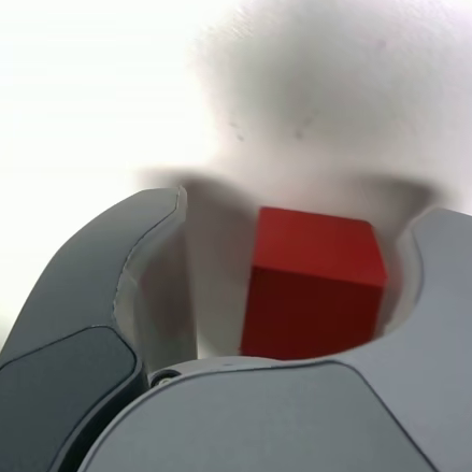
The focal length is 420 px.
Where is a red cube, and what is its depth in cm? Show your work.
Pixel: (314, 284)
Edge pixels: (250, 280), (382, 298)
Apparent size = sqrt((382 - 250)^2 + (298 - 280)^2) = 133 px
Physical size: about 3.7 cm
Distance from the camera = focal length * physical size / apparent size = 420 * 3.7 / 133 = 11.7 cm
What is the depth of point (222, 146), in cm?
15.0
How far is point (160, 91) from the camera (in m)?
0.145
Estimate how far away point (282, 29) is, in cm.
12.7
